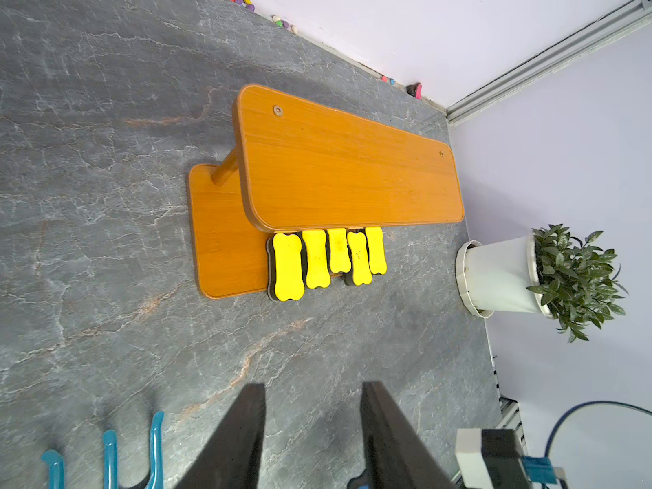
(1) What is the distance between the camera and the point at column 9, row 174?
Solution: 196 mm
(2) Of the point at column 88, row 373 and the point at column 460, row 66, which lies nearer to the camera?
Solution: The point at column 88, row 373
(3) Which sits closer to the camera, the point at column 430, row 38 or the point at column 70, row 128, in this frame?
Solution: The point at column 70, row 128
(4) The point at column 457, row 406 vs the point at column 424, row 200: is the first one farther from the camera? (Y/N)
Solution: Y
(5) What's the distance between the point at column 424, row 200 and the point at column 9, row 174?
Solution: 363 mm
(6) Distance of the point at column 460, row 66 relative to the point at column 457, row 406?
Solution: 661 mm
